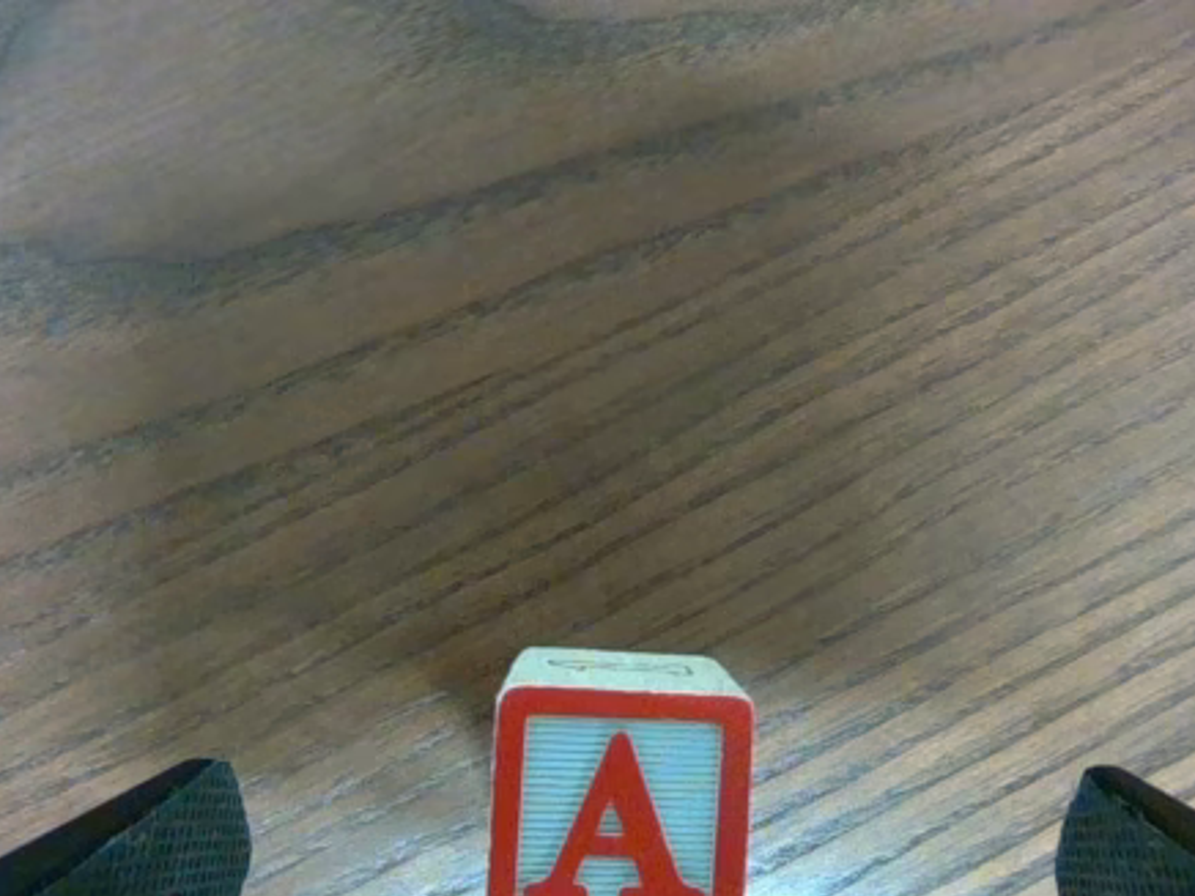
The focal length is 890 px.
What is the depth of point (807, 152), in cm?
13.6
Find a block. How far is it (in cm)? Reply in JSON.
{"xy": [623, 730], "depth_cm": 10.0}
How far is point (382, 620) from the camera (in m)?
0.13
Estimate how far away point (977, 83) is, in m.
0.14
